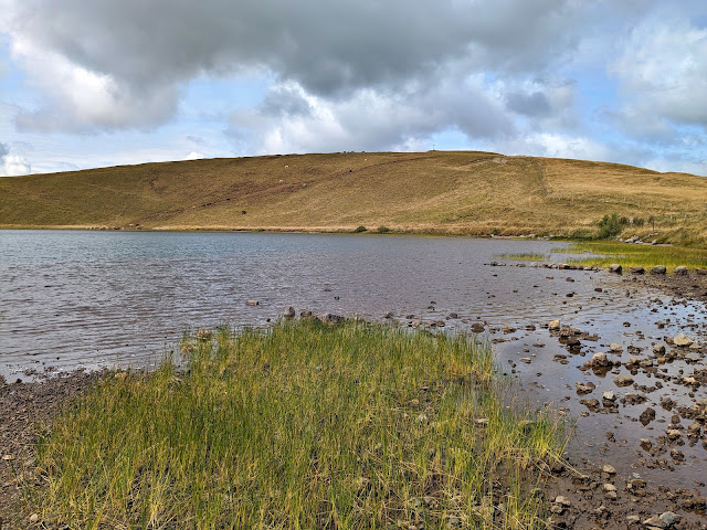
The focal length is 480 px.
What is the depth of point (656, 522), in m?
5.252
